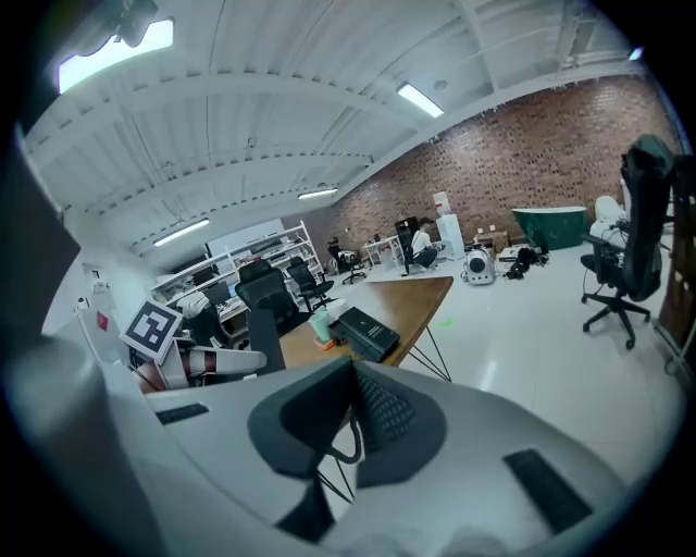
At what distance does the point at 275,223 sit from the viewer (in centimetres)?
468.3

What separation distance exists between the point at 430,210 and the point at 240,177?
3493 millimetres

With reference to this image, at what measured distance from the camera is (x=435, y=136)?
7.157ft

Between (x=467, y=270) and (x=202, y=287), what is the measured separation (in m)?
4.175

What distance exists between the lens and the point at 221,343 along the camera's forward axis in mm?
1445

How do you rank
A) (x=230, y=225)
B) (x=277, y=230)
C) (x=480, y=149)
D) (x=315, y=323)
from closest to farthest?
(x=315, y=323)
(x=480, y=149)
(x=230, y=225)
(x=277, y=230)

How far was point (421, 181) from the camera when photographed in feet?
9.096

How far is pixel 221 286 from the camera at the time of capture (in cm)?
244.3

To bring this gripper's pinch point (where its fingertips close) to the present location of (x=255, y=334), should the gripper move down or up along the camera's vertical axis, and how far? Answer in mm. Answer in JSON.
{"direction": "down", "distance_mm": 30}

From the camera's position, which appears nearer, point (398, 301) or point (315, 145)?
point (398, 301)

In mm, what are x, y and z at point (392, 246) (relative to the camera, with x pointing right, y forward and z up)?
(833, 3201, 621)

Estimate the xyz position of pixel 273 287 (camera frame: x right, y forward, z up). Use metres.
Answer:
(-0.737, 1.488, -0.099)

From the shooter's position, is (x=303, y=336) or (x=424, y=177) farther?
(x=424, y=177)

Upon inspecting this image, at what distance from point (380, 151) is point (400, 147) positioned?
1.776 ft

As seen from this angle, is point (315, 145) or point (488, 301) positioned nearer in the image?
point (488, 301)

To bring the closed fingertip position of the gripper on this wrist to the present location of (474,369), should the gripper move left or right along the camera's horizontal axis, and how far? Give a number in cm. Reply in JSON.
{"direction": "right", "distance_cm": 77.7}

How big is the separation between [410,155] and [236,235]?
205.32 inches

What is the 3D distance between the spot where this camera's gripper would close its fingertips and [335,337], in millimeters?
414

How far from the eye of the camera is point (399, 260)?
343.2 cm

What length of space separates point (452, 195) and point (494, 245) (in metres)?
1.131

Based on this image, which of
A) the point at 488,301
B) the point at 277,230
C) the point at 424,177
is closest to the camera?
the point at 488,301

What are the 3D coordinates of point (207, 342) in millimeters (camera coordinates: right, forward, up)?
(-1491, 1325, -675)

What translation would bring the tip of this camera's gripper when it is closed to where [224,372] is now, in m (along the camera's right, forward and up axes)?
(-0.131, 0.033, -0.052)

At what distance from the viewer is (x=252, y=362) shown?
0.172 metres

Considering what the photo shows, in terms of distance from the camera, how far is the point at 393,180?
319.9cm

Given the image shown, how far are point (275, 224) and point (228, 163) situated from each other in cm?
302.0

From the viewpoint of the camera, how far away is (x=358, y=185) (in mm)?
3953
